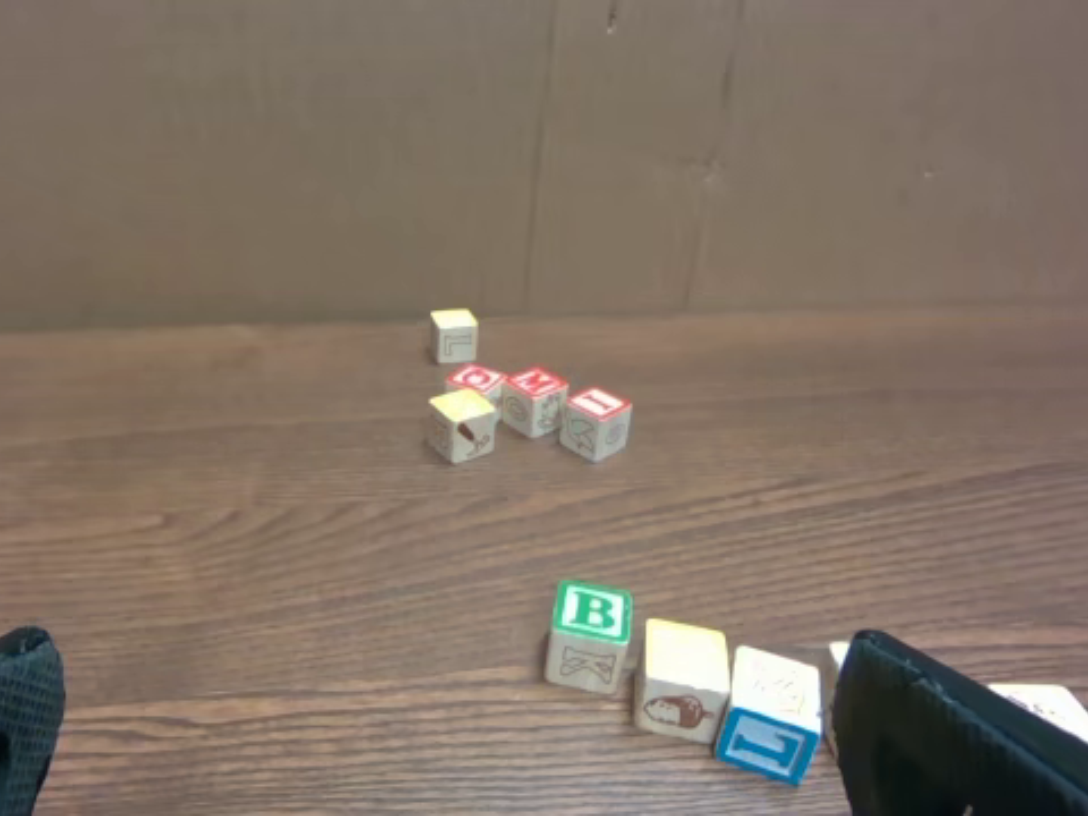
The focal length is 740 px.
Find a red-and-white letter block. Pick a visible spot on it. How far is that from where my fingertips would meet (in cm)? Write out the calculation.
Where the fingertips would meet: at (431, 669), depth ≈ 9.5 cm
Red-and-white letter block: at (599, 411), depth ≈ 42.7 cm
Forward = object depth - fingertip depth = 42.7 - 9.5 = 33.2 cm
Right of the fingertips ≈ 9.4 cm
Down from the fingertips ≈ -3.2 cm
Total distance = √(forward² + right² + down²) = √(33.2² + 9.4² + (-3.2)²) = 34.7 cm
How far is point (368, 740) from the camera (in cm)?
27.2
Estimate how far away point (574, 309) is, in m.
0.641
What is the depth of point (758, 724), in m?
0.253
